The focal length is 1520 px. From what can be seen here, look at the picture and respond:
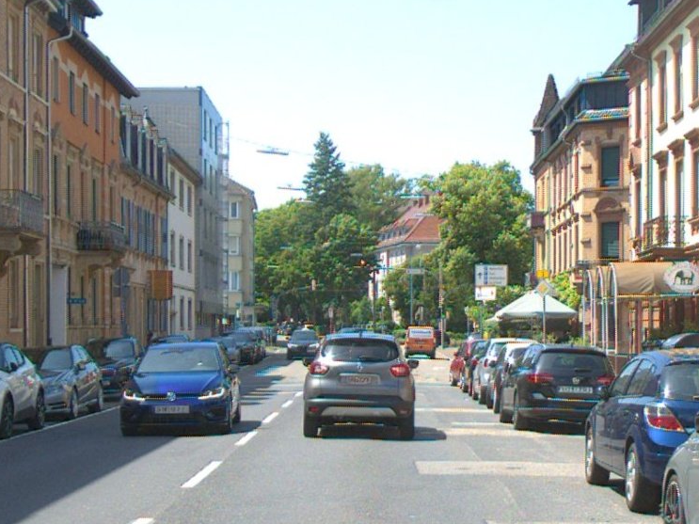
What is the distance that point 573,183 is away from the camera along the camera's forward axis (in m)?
74.1

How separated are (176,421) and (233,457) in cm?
510

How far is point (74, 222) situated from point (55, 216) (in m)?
4.15

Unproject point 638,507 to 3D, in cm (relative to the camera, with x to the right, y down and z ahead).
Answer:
(266, 215, 1380)

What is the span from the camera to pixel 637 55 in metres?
53.4

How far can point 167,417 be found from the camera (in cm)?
2460

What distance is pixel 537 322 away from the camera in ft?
238

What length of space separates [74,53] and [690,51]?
67.2 feet

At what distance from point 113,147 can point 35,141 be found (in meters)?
14.6

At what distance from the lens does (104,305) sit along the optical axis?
189 feet

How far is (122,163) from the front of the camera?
6132 centimetres

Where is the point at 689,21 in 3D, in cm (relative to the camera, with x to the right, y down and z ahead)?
(1036, -698, 4628)

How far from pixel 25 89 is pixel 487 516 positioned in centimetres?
3341

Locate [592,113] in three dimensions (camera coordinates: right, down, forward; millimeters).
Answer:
(11380, -6625, 71177)

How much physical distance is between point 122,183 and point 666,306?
75.3ft

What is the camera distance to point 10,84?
1716 inches

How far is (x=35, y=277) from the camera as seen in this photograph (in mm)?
45964

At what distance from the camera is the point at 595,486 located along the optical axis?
16464 mm
